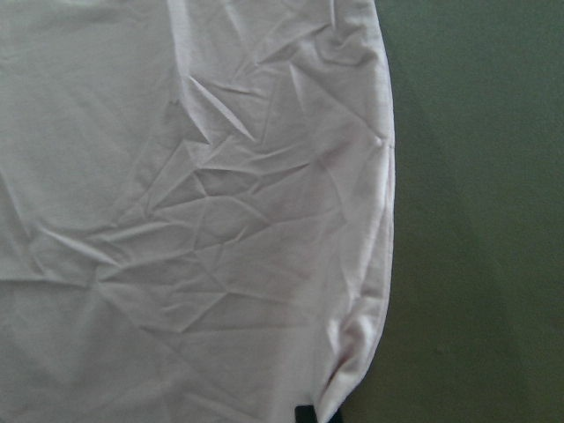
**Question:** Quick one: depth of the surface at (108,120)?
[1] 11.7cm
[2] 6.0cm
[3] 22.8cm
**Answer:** 3

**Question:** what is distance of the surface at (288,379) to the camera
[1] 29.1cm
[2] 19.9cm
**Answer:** 2

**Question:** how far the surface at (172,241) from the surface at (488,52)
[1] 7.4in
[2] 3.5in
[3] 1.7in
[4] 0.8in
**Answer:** 1

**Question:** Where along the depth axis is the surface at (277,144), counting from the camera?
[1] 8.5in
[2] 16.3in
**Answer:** 1

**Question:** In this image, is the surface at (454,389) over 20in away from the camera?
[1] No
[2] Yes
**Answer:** 1

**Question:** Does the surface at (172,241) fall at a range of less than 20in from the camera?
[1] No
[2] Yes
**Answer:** 2

